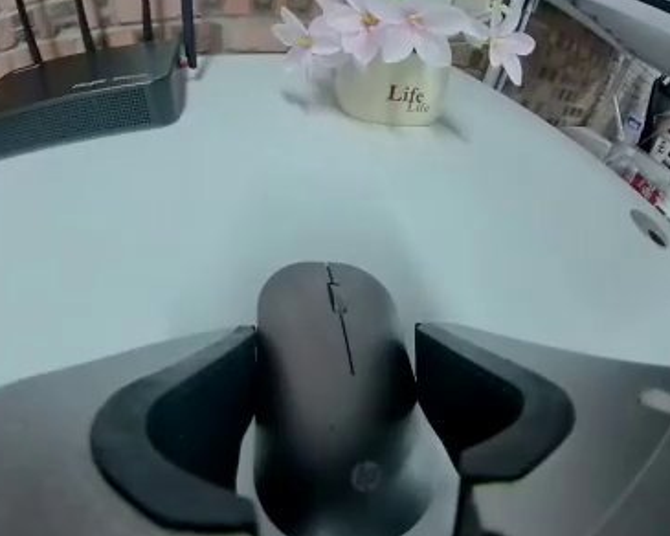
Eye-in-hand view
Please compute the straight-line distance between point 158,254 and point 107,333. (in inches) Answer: 1.9
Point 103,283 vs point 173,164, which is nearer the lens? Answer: point 103,283
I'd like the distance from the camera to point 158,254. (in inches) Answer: 5.5
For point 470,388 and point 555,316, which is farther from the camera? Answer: point 555,316
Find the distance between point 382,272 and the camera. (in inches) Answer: 6.1
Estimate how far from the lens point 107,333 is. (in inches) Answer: 4.4
